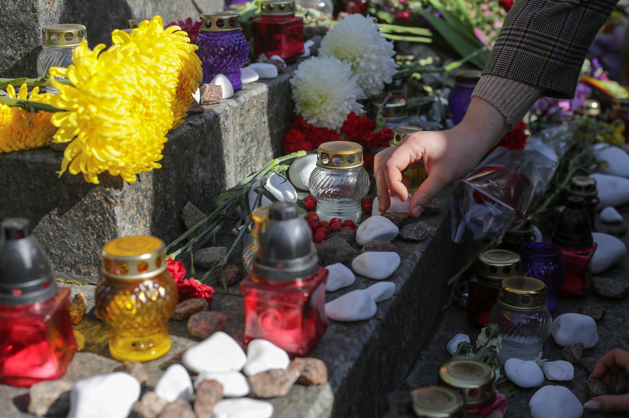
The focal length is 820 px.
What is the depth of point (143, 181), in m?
0.97
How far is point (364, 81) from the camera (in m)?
1.40
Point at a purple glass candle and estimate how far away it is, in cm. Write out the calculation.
Pixel: (222, 46)
Edges: (217, 12), (234, 89)
Apparent span = √((234 − 217)² + (89 − 12)²) = 79 px
Real span ≈ 11.5 cm
Distance from the camera = focal length × real span / apparent span = 820 × 11.5 / 79 = 119.4 cm
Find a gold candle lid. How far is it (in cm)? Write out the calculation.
Pixel: (133, 258)
Edges: (102, 261), (164, 254)
Apparent span = √((164 − 102)² + (261 − 254)²) = 62 px
Real span ≈ 6.1 cm
Distance from the camera = focal length × real span / apparent span = 820 × 6.1 / 62 = 80.7 cm
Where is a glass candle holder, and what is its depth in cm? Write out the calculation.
Pixel: (136, 298)
Edges: (132, 236), (140, 361)
Apparent span = √((140 − 132)² + (361 − 236)²) = 125 px
Real span ≈ 12.3 cm
Distance from the camera = focal length × real span / apparent span = 820 × 12.3 / 125 = 80.7 cm
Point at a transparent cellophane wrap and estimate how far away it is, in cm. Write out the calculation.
Pixel: (506, 185)
Edges: (453, 236), (568, 129)
Apparent span = √((568 − 453)² + (236 − 129)²) = 157 px
Real span ≈ 24.0 cm
Distance from the camera = focal length × real span / apparent span = 820 × 24.0 / 157 = 125.4 cm
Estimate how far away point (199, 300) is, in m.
0.91
